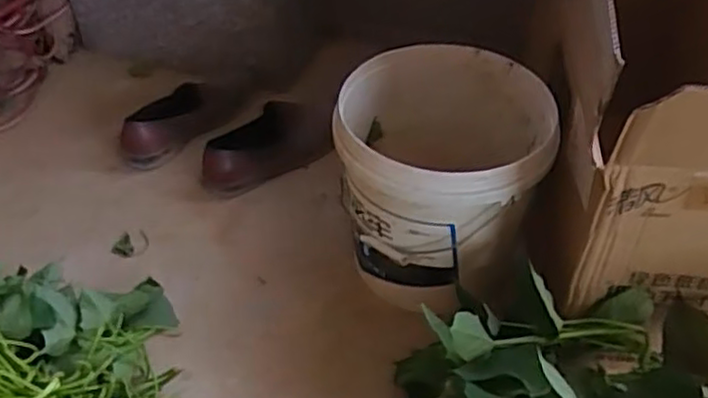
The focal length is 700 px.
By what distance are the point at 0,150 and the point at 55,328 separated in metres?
0.490

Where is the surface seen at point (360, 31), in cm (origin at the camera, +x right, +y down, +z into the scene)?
(1.2, -30.5, 127.2)

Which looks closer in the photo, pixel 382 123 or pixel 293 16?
pixel 382 123

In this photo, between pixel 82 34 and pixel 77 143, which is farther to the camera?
pixel 82 34

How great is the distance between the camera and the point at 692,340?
0.666 m

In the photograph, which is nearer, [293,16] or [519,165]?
[519,165]

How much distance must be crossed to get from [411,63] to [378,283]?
0.290 m

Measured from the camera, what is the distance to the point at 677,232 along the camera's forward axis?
0.665 metres

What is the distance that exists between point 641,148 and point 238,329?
54.5cm

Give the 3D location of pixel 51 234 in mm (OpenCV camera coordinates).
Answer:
(-435, 51, 1006)

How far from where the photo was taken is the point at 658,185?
626 millimetres

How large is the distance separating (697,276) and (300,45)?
794 millimetres

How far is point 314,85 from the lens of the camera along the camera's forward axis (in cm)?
126.5

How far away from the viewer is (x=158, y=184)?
109.0 centimetres

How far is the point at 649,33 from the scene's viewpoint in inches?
40.40

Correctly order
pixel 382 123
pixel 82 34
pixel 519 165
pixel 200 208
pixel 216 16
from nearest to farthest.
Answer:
pixel 519 165, pixel 382 123, pixel 200 208, pixel 216 16, pixel 82 34

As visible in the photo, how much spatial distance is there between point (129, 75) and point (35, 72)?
17.2cm

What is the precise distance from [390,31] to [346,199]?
50.9 centimetres

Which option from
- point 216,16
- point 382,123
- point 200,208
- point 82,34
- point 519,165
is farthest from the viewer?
point 82,34

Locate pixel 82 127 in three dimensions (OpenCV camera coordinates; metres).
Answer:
(-0.463, -0.122, 1.192)

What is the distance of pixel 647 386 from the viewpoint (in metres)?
0.654

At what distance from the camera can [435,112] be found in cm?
94.8

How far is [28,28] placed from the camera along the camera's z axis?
4.202 feet
